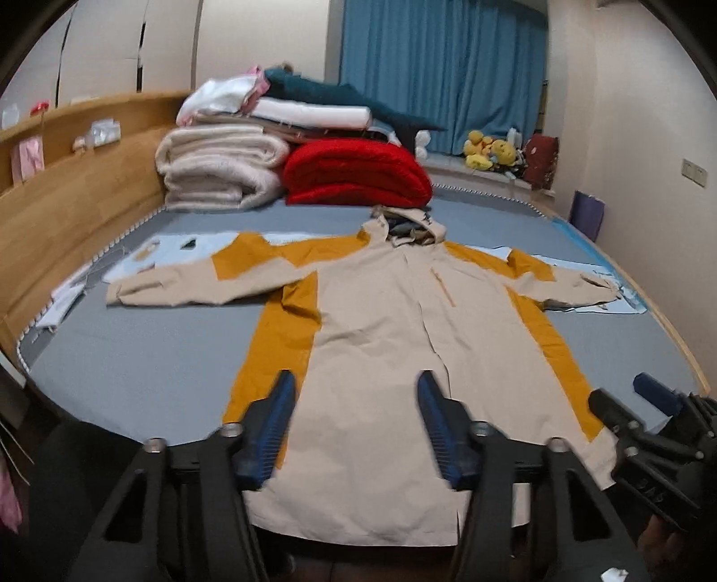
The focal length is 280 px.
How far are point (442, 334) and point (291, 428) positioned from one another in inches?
11.86

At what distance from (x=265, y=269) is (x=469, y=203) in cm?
110.6

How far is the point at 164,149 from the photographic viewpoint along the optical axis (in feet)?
2.782

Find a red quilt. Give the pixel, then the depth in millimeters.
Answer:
(353, 173), 926 millimeters

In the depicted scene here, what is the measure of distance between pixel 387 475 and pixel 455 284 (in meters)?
0.461

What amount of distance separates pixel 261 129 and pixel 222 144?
0.560ft

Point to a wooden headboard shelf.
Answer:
[67,187]

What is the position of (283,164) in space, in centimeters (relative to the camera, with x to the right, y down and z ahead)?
(-28.8, -55.4, 96.6)

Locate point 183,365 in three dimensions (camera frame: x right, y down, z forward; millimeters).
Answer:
(-290, 103, 387)

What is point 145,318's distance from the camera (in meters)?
0.462

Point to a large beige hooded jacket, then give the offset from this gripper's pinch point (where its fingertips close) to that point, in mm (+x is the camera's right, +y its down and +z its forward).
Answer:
[376,322], offset (34, -3, 344)

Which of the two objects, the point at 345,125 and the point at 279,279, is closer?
the point at 279,279

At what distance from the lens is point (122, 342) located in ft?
1.309

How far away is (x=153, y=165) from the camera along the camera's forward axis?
2.816ft

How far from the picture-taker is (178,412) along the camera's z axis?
0.318 metres

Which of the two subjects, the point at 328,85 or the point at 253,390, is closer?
the point at 253,390

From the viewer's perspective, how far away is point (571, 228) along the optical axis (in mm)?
1030

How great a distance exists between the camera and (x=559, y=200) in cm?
129.7

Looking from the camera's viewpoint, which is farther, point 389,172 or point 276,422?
point 389,172

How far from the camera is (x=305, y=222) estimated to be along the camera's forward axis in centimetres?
87.7

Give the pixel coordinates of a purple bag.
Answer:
(587, 215)
